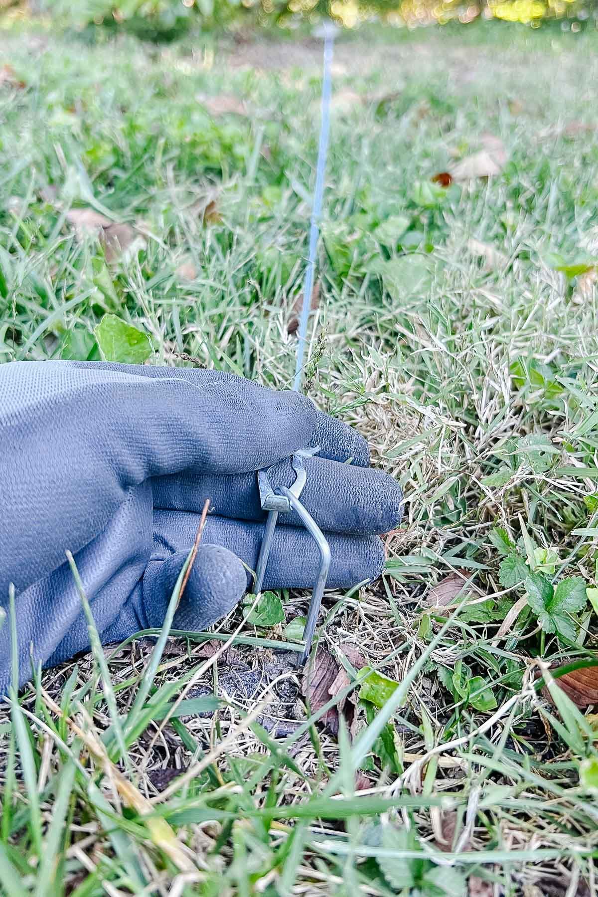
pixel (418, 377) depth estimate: 0.454 m.
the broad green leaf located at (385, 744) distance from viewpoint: 0.321 m.
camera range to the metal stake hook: 0.366 m.
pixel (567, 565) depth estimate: 0.382 m.
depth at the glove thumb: 0.330 m.
